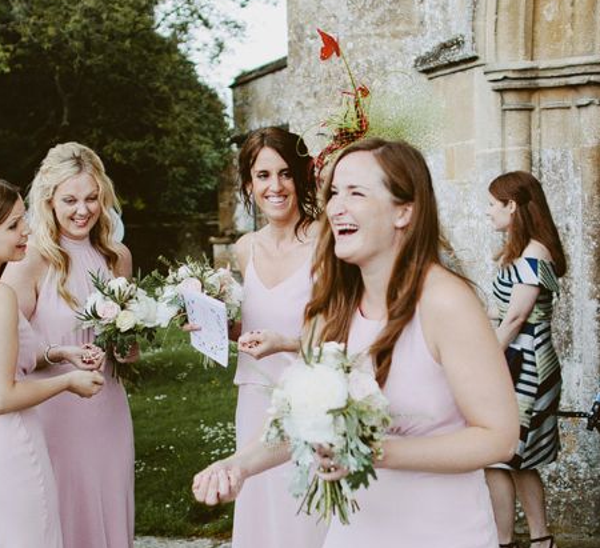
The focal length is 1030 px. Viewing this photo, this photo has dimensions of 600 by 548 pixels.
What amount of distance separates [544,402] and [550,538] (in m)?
0.70

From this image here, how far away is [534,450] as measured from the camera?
5.12 meters

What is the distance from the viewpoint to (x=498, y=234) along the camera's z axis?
19.5 feet

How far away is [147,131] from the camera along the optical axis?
21.8 meters

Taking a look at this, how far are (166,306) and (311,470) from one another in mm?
1444

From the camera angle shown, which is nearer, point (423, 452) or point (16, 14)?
point (423, 452)

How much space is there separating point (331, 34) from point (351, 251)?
4438 millimetres

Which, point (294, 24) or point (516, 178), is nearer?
point (516, 178)

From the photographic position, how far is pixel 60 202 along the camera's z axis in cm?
398

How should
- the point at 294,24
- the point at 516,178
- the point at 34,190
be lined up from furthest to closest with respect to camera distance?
1. the point at 294,24
2. the point at 516,178
3. the point at 34,190

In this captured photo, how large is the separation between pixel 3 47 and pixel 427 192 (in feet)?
58.7

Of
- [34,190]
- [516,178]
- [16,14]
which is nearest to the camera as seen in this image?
[34,190]

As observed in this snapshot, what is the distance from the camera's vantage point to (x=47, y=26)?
1928 centimetres

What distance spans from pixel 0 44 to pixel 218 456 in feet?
40.4

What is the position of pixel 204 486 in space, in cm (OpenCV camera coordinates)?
(-22, 49, 237)

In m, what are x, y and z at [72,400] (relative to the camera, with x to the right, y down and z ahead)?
(-0.85, 0.48, 3.89)

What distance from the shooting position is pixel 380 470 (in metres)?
2.42

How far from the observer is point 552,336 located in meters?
5.75

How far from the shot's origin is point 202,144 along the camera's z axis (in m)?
22.8

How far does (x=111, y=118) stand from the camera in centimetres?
2128

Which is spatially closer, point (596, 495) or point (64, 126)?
point (596, 495)

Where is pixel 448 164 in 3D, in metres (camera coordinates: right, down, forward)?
(0.91, -0.67, 6.24)

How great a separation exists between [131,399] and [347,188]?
9.52 metres
